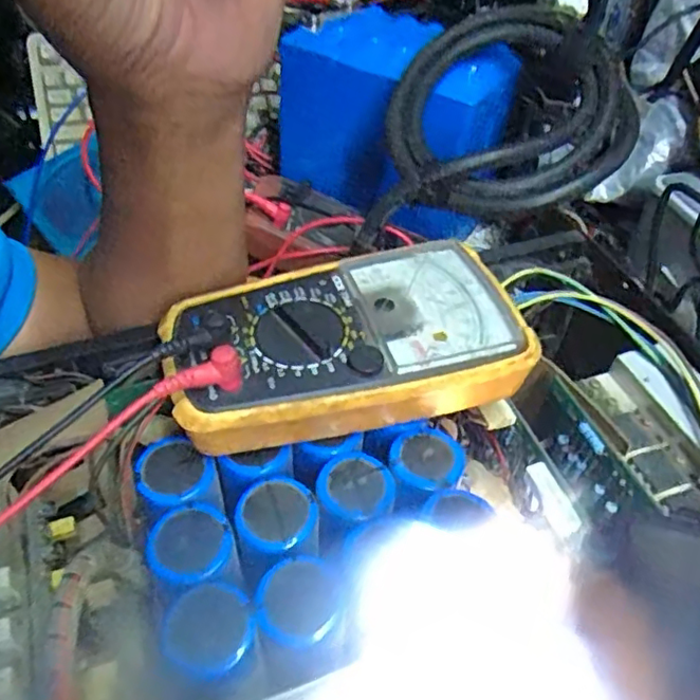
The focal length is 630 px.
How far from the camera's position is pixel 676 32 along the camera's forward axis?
0.534 metres

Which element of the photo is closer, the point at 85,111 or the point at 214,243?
the point at 214,243

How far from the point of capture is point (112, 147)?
0.244 m

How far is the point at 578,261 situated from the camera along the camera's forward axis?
38.9 cm

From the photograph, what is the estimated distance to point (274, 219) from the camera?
0.477 metres

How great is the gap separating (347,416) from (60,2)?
17.5cm

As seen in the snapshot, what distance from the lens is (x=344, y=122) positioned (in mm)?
585

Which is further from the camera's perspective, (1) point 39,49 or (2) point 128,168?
(1) point 39,49

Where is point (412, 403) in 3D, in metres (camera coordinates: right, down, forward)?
(0.028, 0.023, 0.276)

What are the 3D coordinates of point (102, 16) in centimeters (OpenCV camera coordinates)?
(-6.5, -8.7, 16.5)

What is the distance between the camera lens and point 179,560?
253 millimetres

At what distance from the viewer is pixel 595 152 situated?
41.6 cm

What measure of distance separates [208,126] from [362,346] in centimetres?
10.9

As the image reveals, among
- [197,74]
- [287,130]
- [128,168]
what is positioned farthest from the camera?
[287,130]

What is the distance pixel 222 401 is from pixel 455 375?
9.8cm

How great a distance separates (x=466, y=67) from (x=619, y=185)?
0.642 ft

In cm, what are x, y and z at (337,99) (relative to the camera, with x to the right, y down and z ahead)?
(-1.1, -22.2, 56.2)

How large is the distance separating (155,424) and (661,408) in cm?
25.4

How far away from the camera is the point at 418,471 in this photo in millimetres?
281

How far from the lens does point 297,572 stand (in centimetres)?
25.0

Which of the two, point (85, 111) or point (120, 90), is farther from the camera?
point (85, 111)

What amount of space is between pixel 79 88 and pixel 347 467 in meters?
0.551

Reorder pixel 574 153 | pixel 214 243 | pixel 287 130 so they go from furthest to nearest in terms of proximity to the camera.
1. pixel 287 130
2. pixel 574 153
3. pixel 214 243
